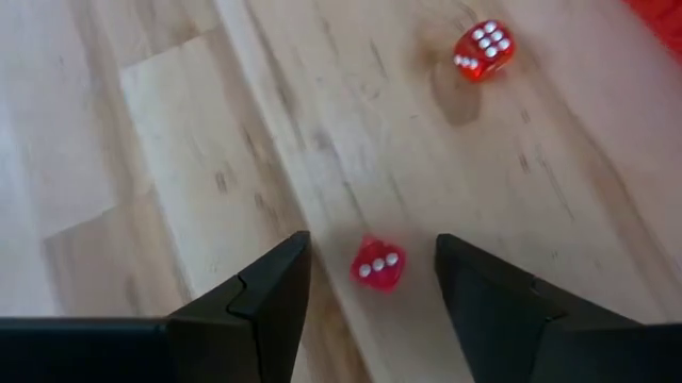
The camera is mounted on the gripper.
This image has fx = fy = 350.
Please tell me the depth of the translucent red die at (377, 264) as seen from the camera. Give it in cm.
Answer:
9.7 centimeters
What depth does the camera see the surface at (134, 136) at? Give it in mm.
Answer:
124 millimeters
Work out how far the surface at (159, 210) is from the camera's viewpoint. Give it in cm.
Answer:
11.9 centimeters
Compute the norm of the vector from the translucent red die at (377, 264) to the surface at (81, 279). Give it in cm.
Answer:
10.1 centimeters
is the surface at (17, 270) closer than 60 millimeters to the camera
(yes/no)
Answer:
No
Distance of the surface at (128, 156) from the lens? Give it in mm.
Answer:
123 millimeters
